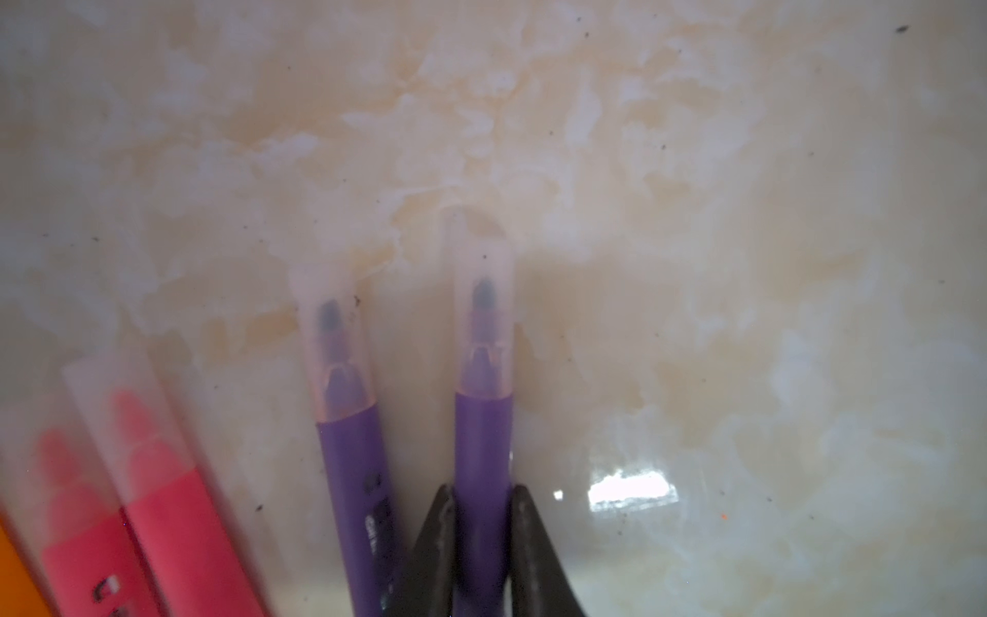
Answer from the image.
Cam-frame end effector up/down to face the purple pen at (337, 363) = up
the purple pen at (337, 363) left/right of gripper = left
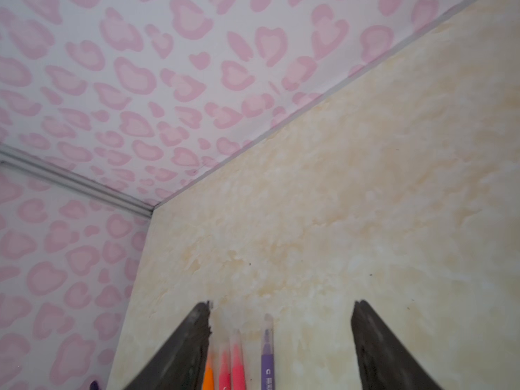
Cam-frame end effector up/down to face the purple pen = down
the purple pen left/right of gripper = left
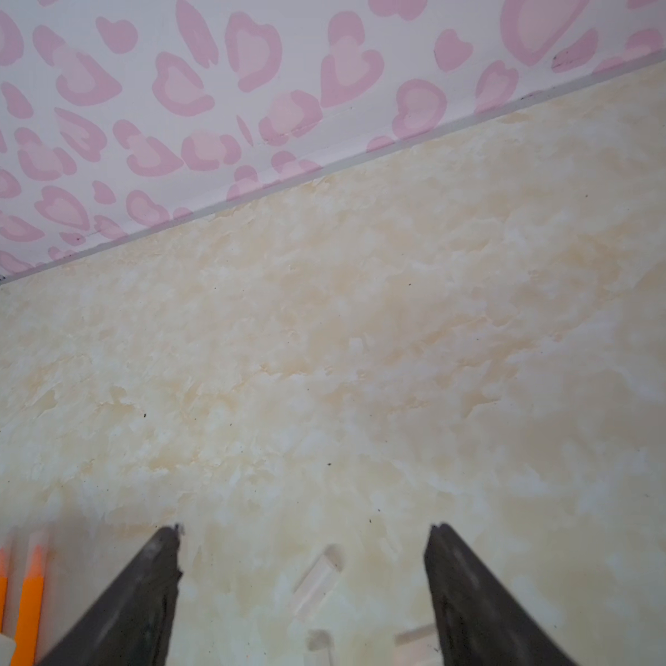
the orange pen at (38, 542) left/right of gripper = left
